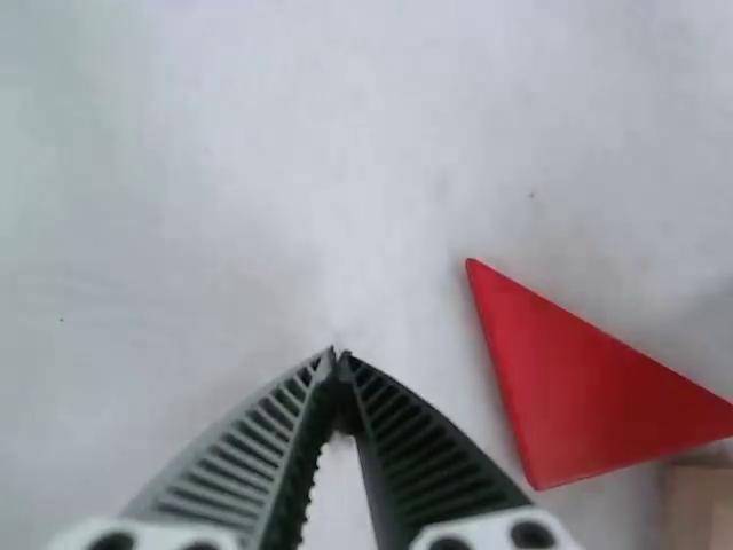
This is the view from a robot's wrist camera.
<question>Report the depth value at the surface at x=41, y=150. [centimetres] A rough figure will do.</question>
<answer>Roughly 15 cm.</answer>
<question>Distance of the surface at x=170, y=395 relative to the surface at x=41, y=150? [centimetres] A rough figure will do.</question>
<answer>Roughly 8 cm.</answer>
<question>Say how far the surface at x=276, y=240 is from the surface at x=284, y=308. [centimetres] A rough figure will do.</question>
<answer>Roughly 2 cm.</answer>
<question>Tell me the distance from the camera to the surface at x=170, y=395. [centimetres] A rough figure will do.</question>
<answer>Roughly 15 cm.</answer>
